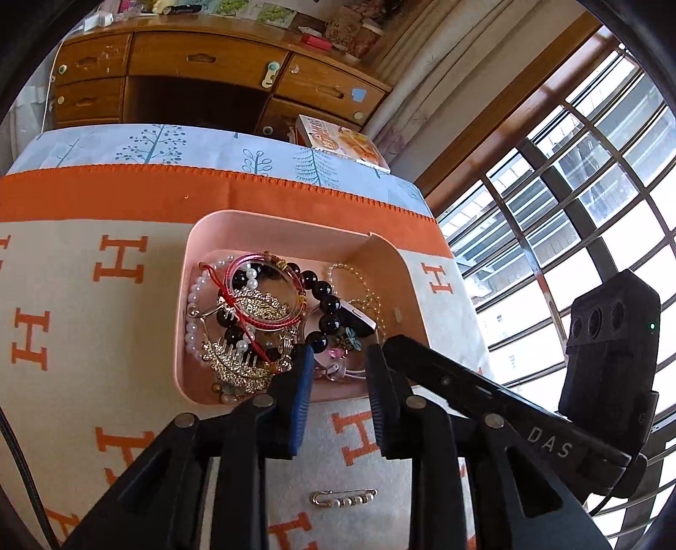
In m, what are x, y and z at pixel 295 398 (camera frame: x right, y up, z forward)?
(-0.013, -0.037, 0.080)

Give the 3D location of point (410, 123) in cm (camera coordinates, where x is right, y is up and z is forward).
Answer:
(25.3, 55.9, 73.3)

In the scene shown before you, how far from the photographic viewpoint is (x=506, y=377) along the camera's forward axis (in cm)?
56.3

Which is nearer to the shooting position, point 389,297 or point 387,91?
point 389,297

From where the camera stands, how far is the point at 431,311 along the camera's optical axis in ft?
0.947

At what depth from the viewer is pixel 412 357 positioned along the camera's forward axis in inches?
4.96

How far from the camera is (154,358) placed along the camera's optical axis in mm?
137

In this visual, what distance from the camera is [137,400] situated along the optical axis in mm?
118

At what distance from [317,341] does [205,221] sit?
0.110 m

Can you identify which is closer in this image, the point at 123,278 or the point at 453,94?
the point at 123,278

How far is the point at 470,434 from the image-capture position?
0.066 metres

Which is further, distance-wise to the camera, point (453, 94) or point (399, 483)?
point (453, 94)

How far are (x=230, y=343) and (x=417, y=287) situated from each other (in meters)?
0.218

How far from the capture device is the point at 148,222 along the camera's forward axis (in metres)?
0.174

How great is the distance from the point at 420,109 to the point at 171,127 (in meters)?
0.768

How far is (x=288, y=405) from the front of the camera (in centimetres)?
7.6

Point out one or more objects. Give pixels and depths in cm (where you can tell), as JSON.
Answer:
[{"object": "gold filigree leaf brooch", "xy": [254, 309], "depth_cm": 16.7}, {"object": "white pearl bracelet", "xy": [191, 323]}, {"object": "pink rounded plastic tray", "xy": [402, 271], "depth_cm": 22.2}]

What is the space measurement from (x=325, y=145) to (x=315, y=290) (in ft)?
1.607
